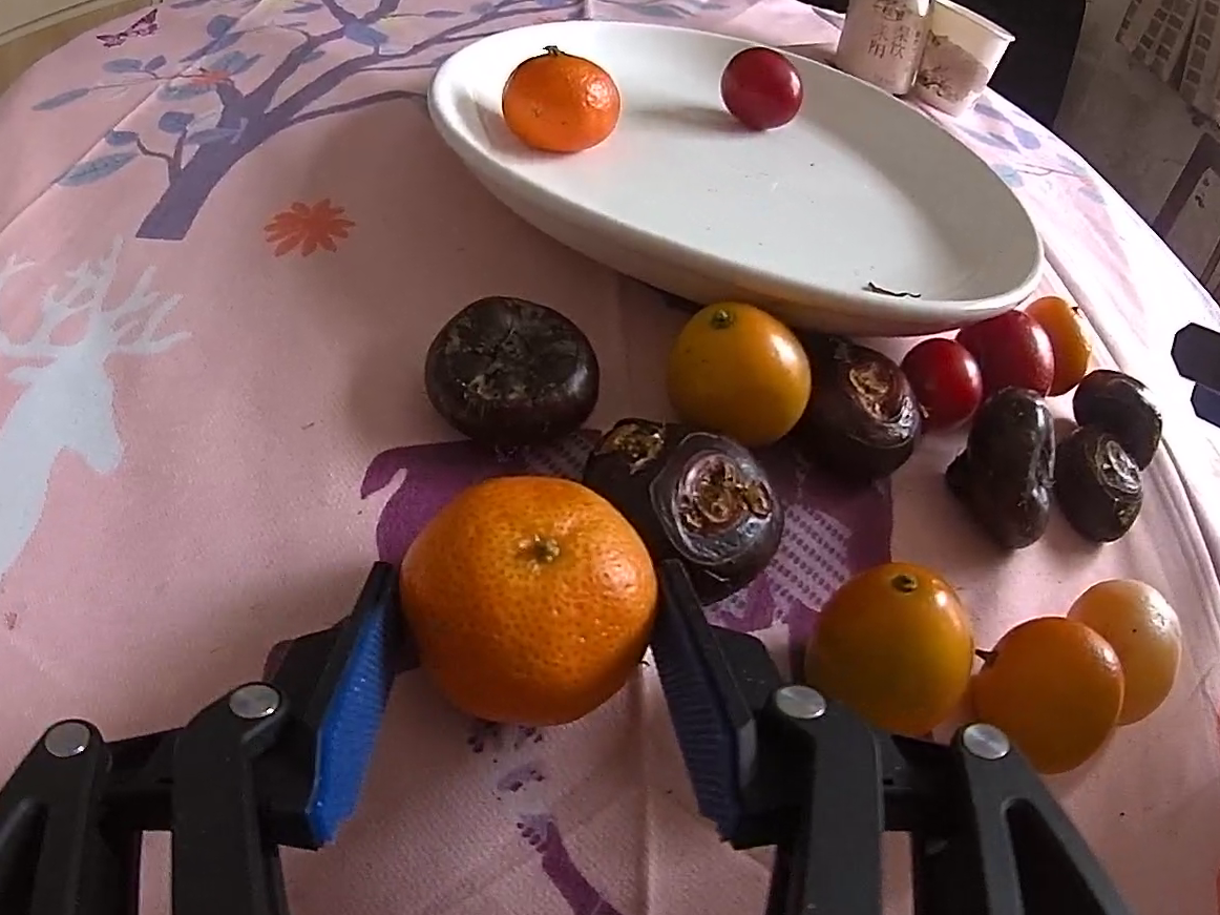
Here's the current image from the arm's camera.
toward the big white plate near <827, 210>, the camera-relative depth direction for the big orange near <530, 584>: farther
Since the big orange near <530, 584> won't move, the pink cloth near <140, 437> must go to the right in the image to meet it.
If the robot picked up the big white plate near <827, 210>, it would carry it to the big orange near <530, 584> by moving it to the left in the frame.
Judged by distance to the camera, the big white plate near <827, 210> versus the pink cloth near <140, 437> is farther.
